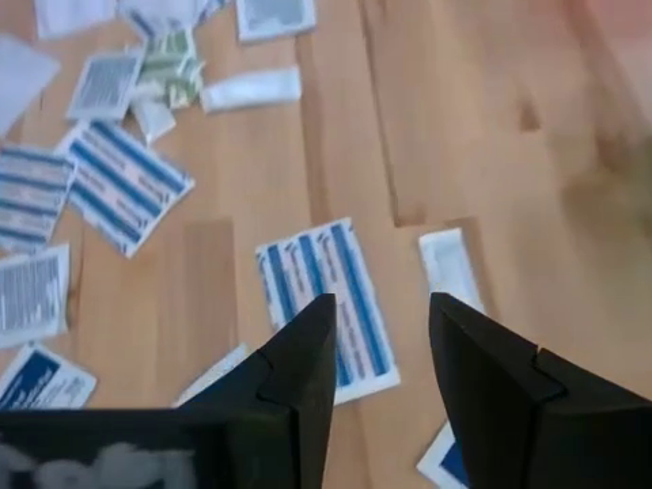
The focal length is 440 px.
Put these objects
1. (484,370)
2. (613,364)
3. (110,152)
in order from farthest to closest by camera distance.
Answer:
1. (110,152)
2. (613,364)
3. (484,370)

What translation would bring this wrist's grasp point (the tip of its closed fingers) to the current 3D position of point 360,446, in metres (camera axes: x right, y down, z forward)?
(-0.001, 0.074, 0.094)

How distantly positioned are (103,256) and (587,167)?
0.867 ft

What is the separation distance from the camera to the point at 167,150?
263 millimetres

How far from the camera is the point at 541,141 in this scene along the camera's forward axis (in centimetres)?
23.1

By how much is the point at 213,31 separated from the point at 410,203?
170 millimetres

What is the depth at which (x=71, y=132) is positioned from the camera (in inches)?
10.87

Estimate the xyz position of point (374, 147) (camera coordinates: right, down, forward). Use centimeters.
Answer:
(2.7, -5.4, 24.4)

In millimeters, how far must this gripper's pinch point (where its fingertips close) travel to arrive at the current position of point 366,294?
113

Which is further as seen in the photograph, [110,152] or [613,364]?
[110,152]

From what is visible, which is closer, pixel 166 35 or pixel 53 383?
pixel 53 383

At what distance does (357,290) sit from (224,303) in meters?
0.069

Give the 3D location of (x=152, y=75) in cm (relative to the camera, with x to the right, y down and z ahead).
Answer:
(-10.6, -10.4, 27.8)

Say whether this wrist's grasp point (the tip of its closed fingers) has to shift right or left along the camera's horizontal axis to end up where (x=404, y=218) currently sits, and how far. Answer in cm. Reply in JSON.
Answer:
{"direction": "right", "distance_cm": 2.4}

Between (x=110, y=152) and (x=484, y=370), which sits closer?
(x=484, y=370)

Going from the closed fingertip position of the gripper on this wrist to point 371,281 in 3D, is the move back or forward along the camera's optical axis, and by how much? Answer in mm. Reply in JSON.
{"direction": "forward", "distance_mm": 114}

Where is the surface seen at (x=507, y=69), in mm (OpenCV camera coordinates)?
(104, -100, 246)

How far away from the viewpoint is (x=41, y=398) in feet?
0.760

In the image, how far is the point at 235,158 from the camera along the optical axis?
0.255m

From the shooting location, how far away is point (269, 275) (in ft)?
0.761

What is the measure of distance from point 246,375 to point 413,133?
0.666 feet

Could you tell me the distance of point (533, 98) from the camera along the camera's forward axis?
23.9 centimetres

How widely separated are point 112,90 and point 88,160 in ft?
0.156

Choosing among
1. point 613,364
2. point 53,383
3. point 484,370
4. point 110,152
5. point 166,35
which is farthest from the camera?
point 166,35

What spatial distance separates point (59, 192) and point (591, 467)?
29.0 cm

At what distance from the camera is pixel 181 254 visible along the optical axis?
0.243m

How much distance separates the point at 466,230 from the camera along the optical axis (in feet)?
0.733
